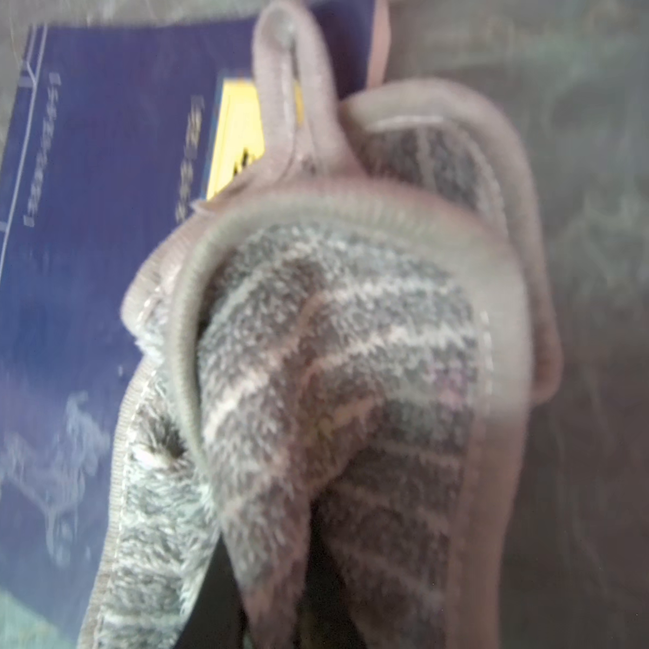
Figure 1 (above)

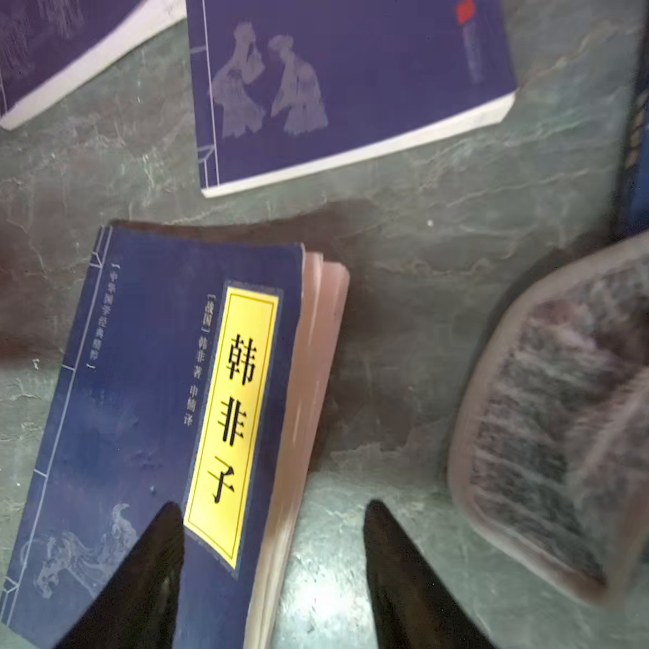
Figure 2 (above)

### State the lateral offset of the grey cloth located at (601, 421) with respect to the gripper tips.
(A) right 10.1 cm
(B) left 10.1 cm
A

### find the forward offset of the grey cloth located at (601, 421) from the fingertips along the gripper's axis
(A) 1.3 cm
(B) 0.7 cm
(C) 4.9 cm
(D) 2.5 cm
D

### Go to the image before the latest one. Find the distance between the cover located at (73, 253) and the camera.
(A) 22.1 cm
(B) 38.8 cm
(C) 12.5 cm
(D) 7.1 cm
C

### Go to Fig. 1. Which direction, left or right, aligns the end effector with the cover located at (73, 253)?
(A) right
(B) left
B

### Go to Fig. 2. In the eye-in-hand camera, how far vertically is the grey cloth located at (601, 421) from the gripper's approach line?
Up 1.2 cm

